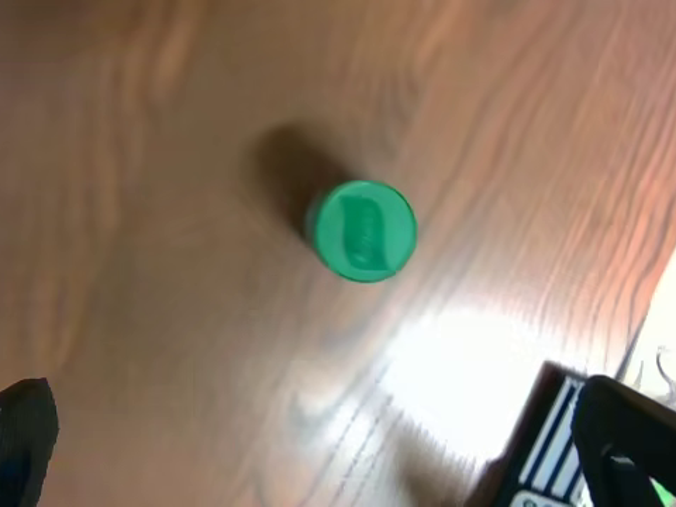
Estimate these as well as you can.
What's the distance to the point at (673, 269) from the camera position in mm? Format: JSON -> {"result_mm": 416}
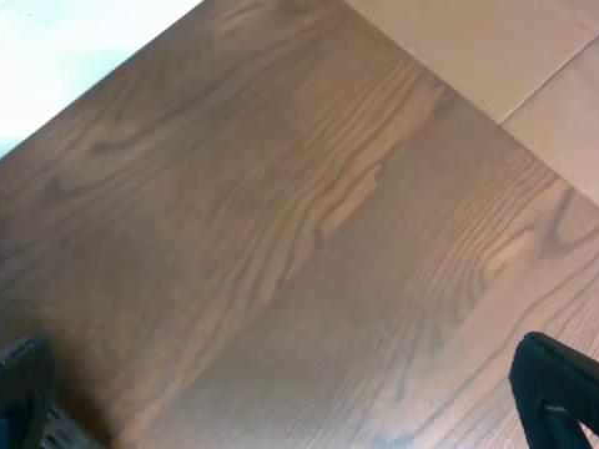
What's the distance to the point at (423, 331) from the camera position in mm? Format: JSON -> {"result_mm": 469}
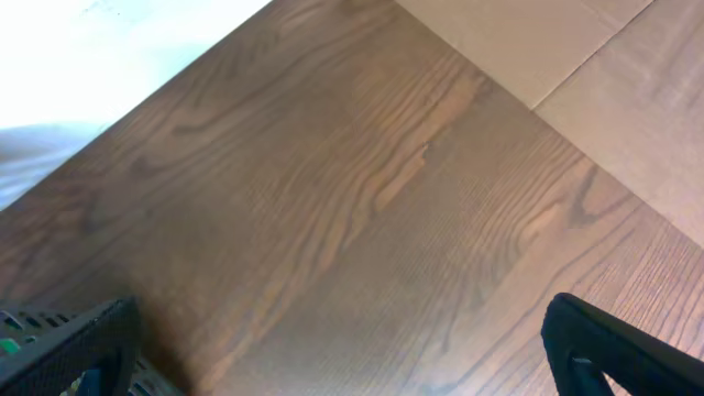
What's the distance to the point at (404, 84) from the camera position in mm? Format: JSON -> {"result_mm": 538}
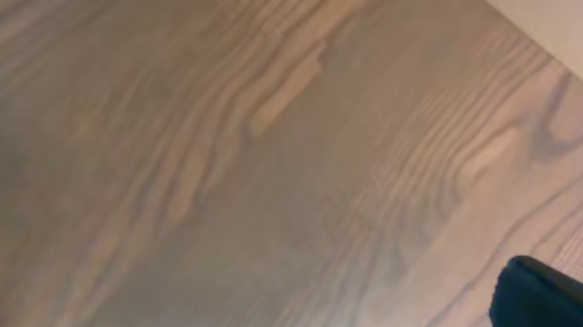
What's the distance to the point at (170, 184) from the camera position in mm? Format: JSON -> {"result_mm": 462}
